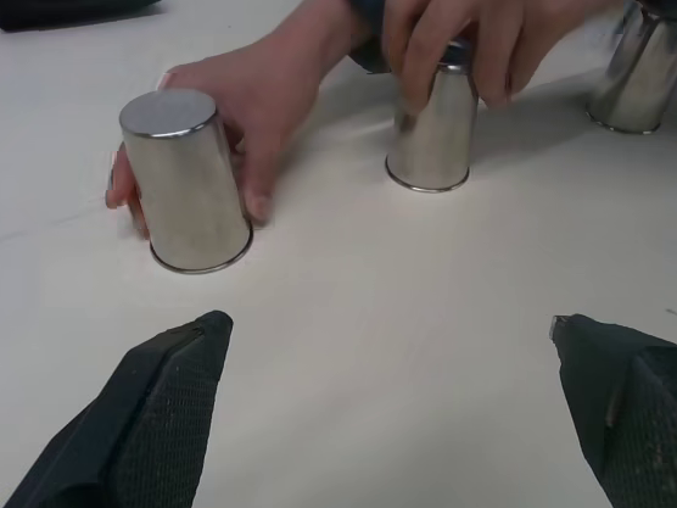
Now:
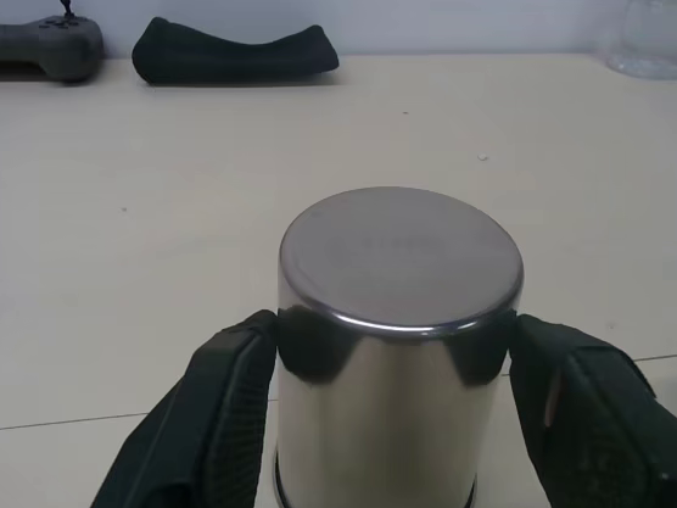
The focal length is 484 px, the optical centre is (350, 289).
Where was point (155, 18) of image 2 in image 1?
out of view
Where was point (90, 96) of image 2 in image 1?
out of view
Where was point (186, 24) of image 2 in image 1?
out of view
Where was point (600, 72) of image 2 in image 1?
out of view
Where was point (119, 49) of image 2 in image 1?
out of view
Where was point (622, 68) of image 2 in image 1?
out of view
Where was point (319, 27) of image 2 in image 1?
out of view
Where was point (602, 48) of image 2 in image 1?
out of view
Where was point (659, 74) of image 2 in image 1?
out of view
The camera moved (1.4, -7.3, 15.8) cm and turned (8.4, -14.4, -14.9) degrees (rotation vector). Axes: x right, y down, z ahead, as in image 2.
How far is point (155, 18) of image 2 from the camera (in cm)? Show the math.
Match in image 1: out of view, so can't triangulate
Depth by eye ≈ 40.4 cm
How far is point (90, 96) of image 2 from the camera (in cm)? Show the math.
Match in image 1: out of view, so can't triangulate
Depth by eye ≈ 36.1 cm
